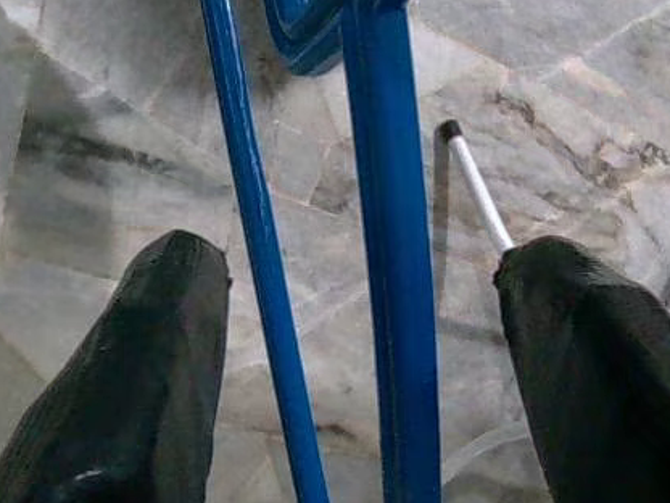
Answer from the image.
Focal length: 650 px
(1) Please give distance of pixel 501,42 from pixel 380,170.
a. 97cm b. 52cm
Solution: a
(2) How far does pixel 102,220 lie from the point of view of this shot?
a. 47cm b. 77cm
Solution: b
(3) Pick the farther one: pixel 168,105 or pixel 380,170.
a. pixel 168,105 b. pixel 380,170
Solution: a
(4) Estimate the extra distance from the camera to pixel 583,87 compared with pixel 26,42.
a. 31cm b. 19cm c. 50cm d. 12cm
Solution: a
(5) Pixel 501,42 is how far from the camera?
a. 53cm b. 98cm
Solution: b
(6) Tell me the distance from the camera to pixel 645,207.
a. 276cm b. 174cm c. 109cm
Solution: c
(7) Could you work out the distance between pixel 168,105 and pixel 583,87?
a. 115cm b. 37cm c. 65cm
Solution: c
